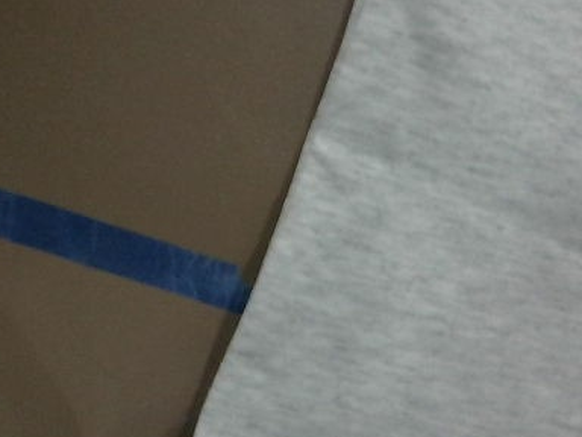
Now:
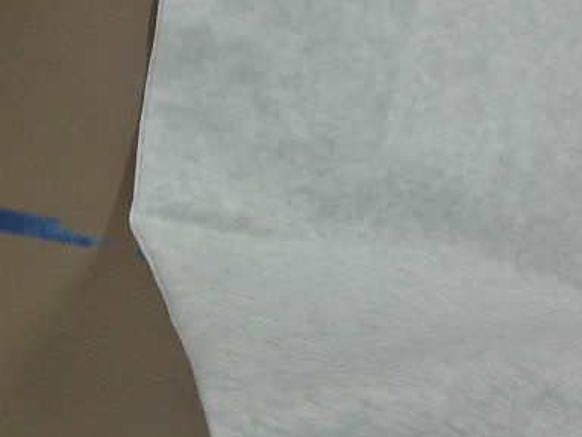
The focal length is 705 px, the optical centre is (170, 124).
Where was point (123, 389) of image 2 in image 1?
out of view
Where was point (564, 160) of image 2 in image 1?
out of view
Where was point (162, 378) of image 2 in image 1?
out of view
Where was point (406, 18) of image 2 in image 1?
out of view
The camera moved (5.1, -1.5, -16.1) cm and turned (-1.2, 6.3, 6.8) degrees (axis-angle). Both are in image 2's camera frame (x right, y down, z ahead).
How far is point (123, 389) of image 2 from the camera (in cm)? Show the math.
Same point in image 1: out of view, so can't triangulate
Depth by eye ≈ 32.4 cm
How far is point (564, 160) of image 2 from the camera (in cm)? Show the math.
Same point in image 1: out of view, so can't triangulate
Depth by eye ≈ 35.7 cm
